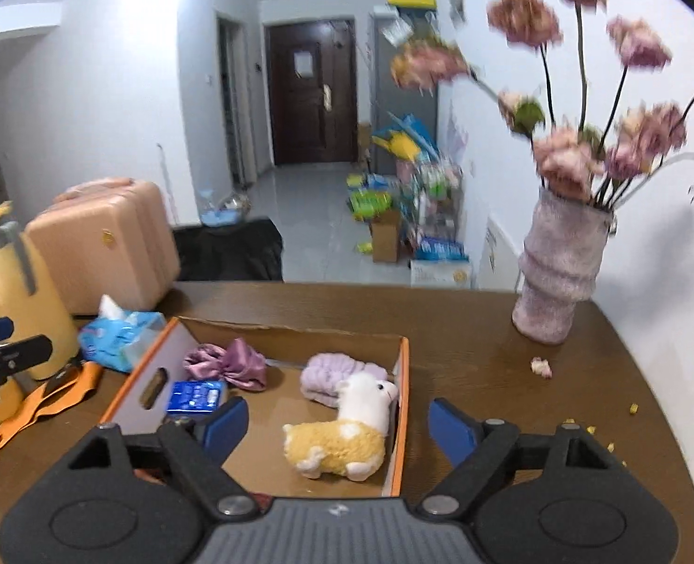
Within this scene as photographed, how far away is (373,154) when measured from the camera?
3005 millimetres

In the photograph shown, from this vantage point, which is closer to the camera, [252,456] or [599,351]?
[252,456]

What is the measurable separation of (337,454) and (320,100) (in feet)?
15.310

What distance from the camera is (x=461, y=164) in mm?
1936

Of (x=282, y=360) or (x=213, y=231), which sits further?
(x=213, y=231)

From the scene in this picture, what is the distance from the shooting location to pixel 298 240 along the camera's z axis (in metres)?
2.666

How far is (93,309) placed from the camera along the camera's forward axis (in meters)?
0.570

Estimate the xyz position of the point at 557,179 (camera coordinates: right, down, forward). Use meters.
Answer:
(0.202, -0.104, 0.283)

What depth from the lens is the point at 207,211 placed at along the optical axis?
2948 millimetres

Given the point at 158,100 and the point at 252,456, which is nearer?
the point at 252,456

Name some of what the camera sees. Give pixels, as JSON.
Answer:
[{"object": "box", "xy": [397, 427]}]

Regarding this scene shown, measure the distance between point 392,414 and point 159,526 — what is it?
0.364 meters

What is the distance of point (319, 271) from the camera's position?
2.235 m

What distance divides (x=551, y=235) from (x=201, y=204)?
9.589ft

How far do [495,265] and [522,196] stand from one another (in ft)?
1.071

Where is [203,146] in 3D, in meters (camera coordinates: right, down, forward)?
(-1.254, -1.234, 2.751)

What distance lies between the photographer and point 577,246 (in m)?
0.408

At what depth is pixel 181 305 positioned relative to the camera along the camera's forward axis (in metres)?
0.620
